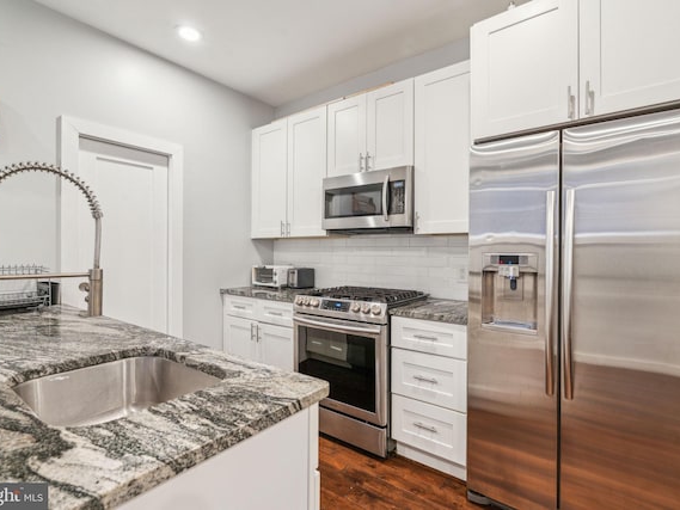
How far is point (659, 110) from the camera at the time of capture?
1453 mm

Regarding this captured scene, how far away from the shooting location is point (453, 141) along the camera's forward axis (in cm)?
236

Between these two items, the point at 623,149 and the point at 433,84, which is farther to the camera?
the point at 433,84

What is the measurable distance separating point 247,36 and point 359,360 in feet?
7.65

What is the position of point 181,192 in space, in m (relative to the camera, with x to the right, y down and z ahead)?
(-1.28, -0.50, 3.07)

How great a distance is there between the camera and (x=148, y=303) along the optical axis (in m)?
2.95

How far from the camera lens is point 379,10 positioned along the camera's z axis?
2329 mm

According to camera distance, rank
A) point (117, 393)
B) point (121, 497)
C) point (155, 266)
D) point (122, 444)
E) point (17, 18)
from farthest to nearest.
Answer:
point (155, 266), point (17, 18), point (117, 393), point (122, 444), point (121, 497)

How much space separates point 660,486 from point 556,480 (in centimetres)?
37

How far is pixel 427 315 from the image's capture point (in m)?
2.16

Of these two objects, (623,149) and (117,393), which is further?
(623,149)

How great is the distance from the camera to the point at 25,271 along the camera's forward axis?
7.31ft

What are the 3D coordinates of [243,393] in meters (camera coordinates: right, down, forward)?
(-0.22, 0.32, 0.88)

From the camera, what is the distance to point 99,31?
2.58 metres

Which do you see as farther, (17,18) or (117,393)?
(17,18)

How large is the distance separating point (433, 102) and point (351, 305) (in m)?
1.43

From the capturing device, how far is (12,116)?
221 centimetres

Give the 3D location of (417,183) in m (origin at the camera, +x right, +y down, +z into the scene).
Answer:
(0.53, -0.48, 2.53)

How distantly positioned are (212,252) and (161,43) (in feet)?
5.33

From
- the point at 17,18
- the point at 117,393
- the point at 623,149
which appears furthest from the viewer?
the point at 17,18

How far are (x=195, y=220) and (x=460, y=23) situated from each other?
2.48 meters

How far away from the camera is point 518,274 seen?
1.73 m

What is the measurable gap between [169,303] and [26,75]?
1726 millimetres
